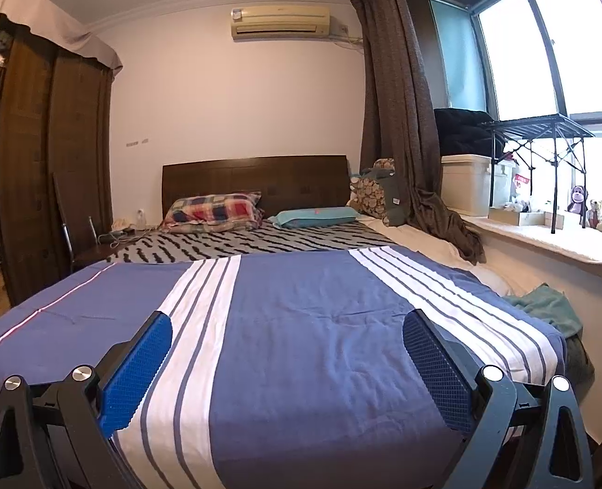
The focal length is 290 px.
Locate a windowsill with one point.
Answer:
[565, 241]

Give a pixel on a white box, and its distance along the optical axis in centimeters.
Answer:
(469, 182), 124.6 centimeters

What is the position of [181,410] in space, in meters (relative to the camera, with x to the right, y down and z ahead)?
(-0.167, 0.240, 0.337)

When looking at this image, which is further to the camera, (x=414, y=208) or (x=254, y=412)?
(x=414, y=208)

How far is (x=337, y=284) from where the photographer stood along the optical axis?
2.776 feet

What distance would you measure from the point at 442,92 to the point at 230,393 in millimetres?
2014

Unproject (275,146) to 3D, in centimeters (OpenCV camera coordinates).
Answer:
(-18.9, -75.3, 212.6)

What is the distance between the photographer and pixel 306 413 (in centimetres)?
35.0

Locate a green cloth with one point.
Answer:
(545, 306)

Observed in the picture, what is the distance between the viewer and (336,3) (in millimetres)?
1860

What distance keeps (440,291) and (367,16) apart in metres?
2.150

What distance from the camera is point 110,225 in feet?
6.753

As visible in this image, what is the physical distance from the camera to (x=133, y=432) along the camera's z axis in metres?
0.298

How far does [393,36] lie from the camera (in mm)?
1373

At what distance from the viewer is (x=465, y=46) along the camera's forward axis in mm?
1484

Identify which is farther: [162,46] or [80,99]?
[162,46]

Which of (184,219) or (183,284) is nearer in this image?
(183,284)

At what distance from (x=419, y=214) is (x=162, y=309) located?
1365 millimetres

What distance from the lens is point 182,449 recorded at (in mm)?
298

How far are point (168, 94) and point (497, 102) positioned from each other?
255.6 centimetres
